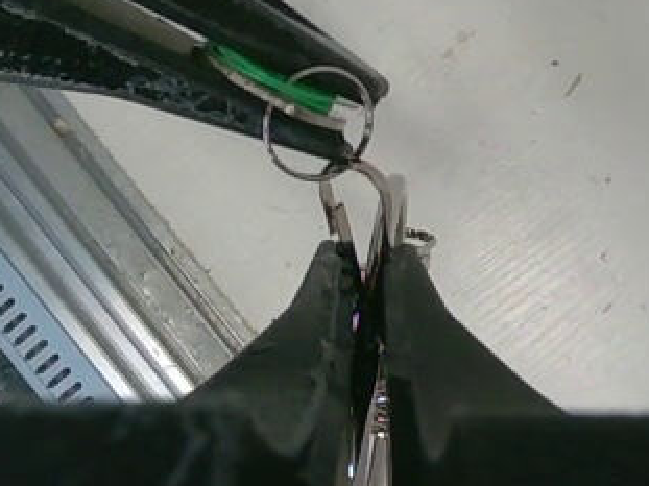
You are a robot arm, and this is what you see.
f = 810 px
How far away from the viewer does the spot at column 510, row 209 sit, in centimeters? 46 centimeters
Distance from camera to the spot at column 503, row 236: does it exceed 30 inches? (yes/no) no
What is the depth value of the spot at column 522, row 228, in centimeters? 46 centimeters
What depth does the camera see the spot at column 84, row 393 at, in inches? 20 inches
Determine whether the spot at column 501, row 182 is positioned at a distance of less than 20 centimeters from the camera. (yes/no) no
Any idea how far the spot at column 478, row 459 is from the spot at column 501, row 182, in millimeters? 430 millimeters
